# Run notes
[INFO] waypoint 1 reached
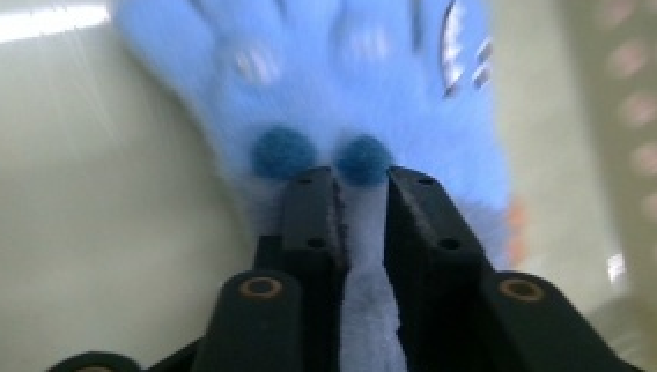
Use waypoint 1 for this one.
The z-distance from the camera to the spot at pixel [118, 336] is 5.1 in.
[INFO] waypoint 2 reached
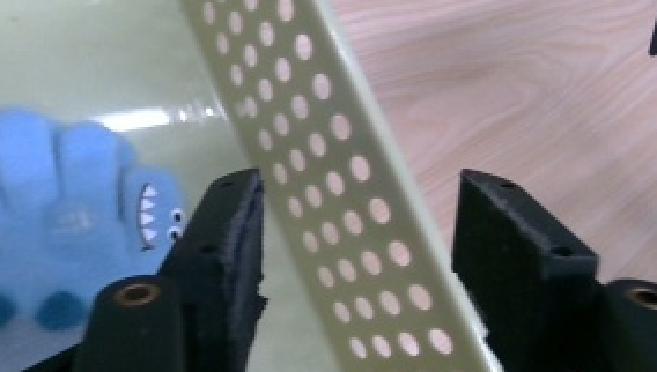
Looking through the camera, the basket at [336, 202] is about 7.1 in away.
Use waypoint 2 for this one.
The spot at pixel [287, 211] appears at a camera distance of 8.2 in.
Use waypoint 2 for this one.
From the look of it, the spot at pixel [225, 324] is 2.9 in from the camera.
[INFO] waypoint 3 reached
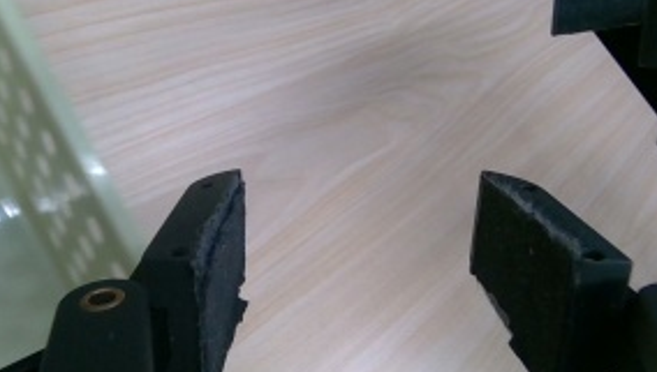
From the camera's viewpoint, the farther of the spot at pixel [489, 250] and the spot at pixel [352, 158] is the spot at pixel [352, 158].
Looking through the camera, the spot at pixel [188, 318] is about 2.8 in away.
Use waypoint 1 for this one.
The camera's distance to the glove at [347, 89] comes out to 4.7 in.
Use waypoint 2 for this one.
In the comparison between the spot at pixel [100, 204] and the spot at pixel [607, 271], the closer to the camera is the spot at pixel [100, 204].
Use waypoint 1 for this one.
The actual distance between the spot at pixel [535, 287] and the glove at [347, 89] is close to 2.8 in.
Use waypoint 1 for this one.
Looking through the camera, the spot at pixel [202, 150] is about 5.3 in away.
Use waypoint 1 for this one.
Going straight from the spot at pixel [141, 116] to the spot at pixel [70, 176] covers 0.9 in.
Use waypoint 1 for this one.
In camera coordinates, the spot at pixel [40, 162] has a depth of 4.8 in.
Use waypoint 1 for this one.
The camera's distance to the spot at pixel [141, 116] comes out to 5.1 in.
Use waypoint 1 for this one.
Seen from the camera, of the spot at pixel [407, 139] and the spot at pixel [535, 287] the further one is the spot at pixel [407, 139].
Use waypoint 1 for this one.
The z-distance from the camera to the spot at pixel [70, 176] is 4.9 in.
